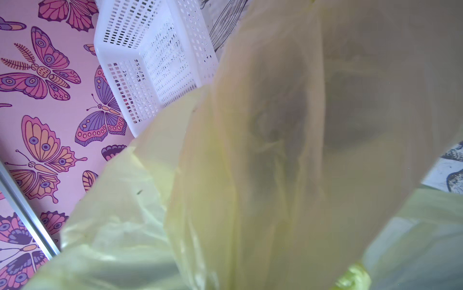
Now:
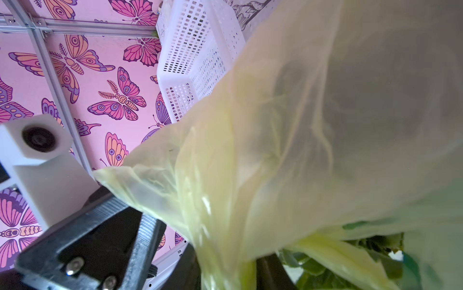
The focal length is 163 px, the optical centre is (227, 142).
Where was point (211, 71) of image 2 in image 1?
[166, 49]
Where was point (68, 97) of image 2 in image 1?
out of view
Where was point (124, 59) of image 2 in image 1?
[41, 16]
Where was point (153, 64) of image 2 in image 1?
[86, 28]
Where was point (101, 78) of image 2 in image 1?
[4, 40]
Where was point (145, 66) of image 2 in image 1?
[74, 30]
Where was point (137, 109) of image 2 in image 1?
[68, 87]
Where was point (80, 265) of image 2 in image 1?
moved
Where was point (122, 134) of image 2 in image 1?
[47, 118]
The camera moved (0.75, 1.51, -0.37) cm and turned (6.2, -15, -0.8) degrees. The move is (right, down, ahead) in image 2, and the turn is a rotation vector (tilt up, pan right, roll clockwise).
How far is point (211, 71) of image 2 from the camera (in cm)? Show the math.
Match in image 1: (166, 49)
Lens distortion: small, but non-square pixels can throw off triangulation
Depth ≈ 46.3 cm
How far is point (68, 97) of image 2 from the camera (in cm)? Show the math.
Match in image 1: out of view, so can't triangulate
Depth ≈ 59.4 cm
